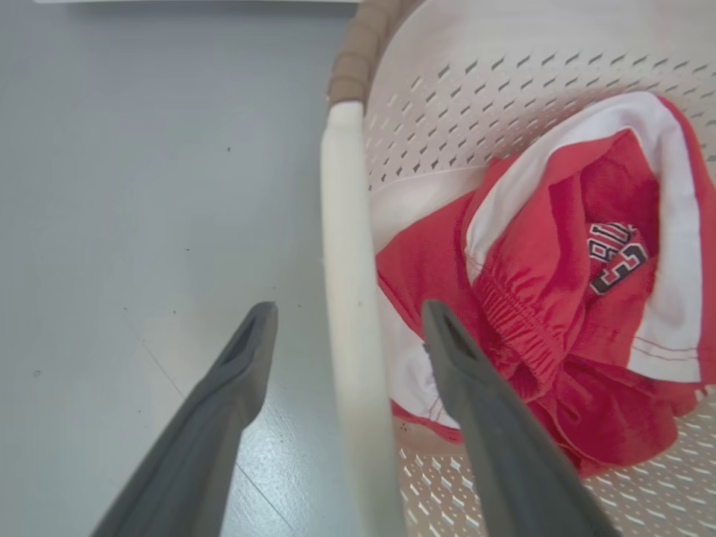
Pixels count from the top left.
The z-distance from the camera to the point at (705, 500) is 16.8 centimeters.
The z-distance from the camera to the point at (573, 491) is 5.4 centimeters.
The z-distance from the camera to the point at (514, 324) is 16.8 centimeters.
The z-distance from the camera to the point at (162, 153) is 22.9 centimeters.
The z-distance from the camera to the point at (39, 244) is 21.4 centimeters.
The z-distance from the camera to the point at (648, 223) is 19.4 centimeters.
